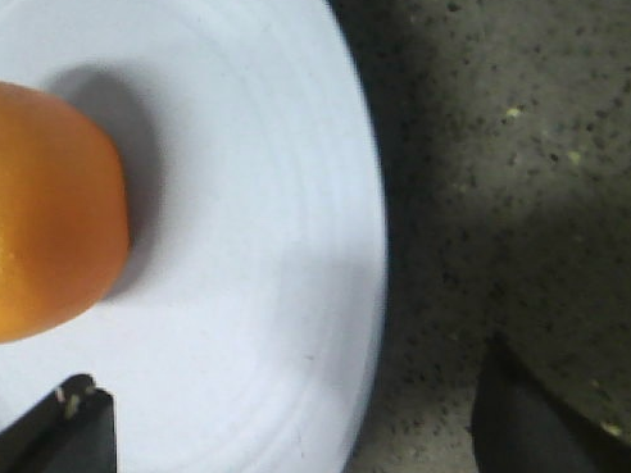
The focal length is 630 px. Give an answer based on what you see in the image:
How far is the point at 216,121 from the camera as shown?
18.6 centimetres

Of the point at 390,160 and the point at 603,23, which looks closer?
the point at 603,23

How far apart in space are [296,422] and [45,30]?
0.152 meters

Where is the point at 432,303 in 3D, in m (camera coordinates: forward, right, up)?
(0.164, 0.030, -0.017)

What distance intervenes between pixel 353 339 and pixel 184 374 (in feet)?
0.239

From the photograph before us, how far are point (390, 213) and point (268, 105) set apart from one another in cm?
4.4

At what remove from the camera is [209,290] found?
191 millimetres

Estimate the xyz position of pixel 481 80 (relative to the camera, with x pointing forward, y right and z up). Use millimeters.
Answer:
(156, 40, 38)

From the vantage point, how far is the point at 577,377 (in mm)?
150

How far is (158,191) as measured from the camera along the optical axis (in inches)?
7.81

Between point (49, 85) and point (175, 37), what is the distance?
57mm

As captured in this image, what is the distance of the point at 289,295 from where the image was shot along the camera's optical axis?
175 mm

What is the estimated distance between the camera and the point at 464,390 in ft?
0.530

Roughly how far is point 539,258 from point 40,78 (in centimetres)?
17.1

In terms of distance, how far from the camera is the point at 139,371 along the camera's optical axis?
0.207 meters

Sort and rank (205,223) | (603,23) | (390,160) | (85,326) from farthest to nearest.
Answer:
(85,326) → (205,223) → (390,160) → (603,23)

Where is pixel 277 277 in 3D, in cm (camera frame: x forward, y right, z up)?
(17.8, -1.1, -1.2)

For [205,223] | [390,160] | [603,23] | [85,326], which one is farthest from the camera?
[85,326]

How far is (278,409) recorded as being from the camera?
0.578ft

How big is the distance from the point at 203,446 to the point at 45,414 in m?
0.106

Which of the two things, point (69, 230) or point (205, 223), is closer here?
point (69, 230)

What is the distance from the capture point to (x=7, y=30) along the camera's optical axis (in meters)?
0.215

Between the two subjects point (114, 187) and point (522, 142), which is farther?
point (114, 187)
